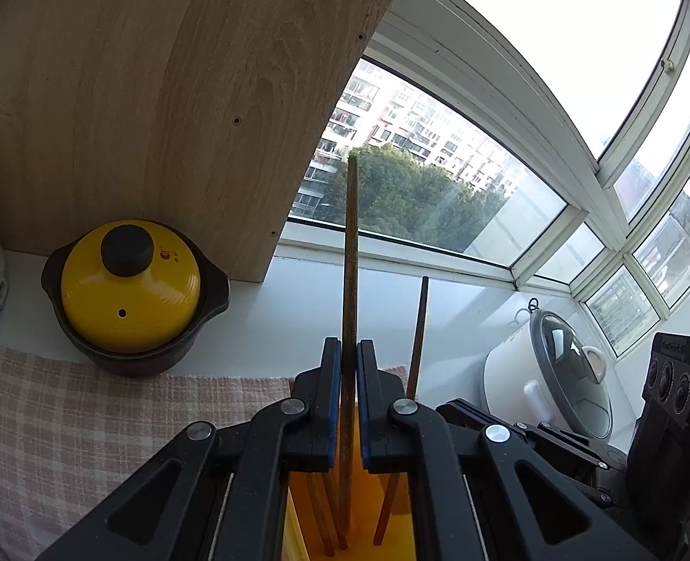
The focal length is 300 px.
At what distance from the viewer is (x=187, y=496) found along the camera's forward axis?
0.044m

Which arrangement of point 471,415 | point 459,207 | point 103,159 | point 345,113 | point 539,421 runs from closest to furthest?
point 471,415 < point 103,159 < point 539,421 < point 345,113 < point 459,207

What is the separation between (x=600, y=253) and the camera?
3.454 ft

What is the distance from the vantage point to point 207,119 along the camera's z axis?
23.2 centimetres

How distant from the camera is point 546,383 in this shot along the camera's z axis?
31.1cm

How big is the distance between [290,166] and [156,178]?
0.145 m

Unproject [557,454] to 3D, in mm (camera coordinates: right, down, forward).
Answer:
(124, 103, 120)

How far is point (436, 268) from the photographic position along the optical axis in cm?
65.3

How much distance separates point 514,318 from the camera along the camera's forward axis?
0.704 metres

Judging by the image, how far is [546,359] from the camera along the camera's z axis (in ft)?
1.097

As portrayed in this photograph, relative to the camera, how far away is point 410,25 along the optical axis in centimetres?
22.8

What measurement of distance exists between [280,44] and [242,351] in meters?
0.321

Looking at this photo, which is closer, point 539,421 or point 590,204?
point 539,421

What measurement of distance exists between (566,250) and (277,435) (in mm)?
1239

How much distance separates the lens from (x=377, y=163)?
0.456m

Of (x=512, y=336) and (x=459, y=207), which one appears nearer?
(x=512, y=336)

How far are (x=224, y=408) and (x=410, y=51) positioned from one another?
0.431m

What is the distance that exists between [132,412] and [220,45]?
1.129 ft

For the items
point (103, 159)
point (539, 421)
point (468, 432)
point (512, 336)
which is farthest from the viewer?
point (512, 336)

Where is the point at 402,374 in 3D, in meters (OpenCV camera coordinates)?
(0.080, 0.130, 0.396)

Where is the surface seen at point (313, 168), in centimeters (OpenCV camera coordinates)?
(-4.8, -17.1, 43.4)

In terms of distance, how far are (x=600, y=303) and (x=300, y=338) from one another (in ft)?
5.177

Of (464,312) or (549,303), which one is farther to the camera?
(549,303)
